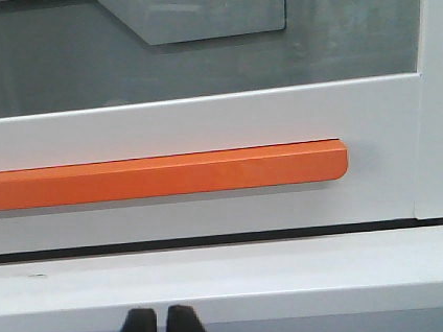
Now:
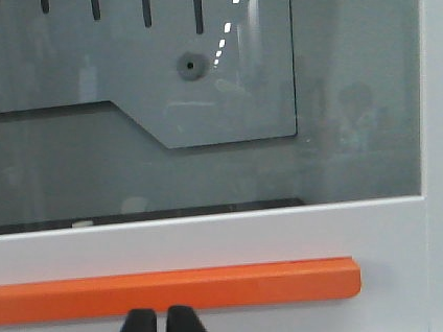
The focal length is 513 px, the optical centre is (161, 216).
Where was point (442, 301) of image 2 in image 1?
[427, 181]
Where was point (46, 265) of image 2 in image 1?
[22, 156]
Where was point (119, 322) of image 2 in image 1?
[101, 212]
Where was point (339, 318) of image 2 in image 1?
[322, 203]
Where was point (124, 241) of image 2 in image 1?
[103, 128]
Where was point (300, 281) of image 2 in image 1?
[284, 163]
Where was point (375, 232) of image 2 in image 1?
[362, 110]
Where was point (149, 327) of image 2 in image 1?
on the gripper
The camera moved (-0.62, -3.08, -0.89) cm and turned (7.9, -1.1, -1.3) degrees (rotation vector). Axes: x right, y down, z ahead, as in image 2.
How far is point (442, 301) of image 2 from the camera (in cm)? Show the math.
In image 1: (427, 181)
Lens distortion: small
Without the rotation = (427, 181) rotated by (-7.9, 1.1, 1.3) degrees = (440, 258)
Disparity in y = 258 - 301 = -43 px
Pixels from centre = 258 - 216 = 42 px
Depth = (focal length × move down - pixels from centre × move ahead) / disparity = (513 × (-3.08) - 42 × (-0.89)) / (-43) = (-1580.04 - (-37.38)) / (-43) = -1542.66 / (-43) = 35.9 cm
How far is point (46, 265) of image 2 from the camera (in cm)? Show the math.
In image 1: (22, 156)
Lens distortion: small
Without the rotation = (22, 156) rotated by (-7.9, 1.1, 1.3) degrees = (34, 224)
Disparity in y = 224 - 265 = -41 px
Pixels from centre = 224 - 216 = 8 px
Depth = (focal length × move down - pixels from centre × move ahead) / disparity = (513 × (-3.08) - 8 × (-0.89)) / (-41) = (-1580.04 - (-7.12)) / (-41) = -1572.92 / (-41) = 38.4 cm
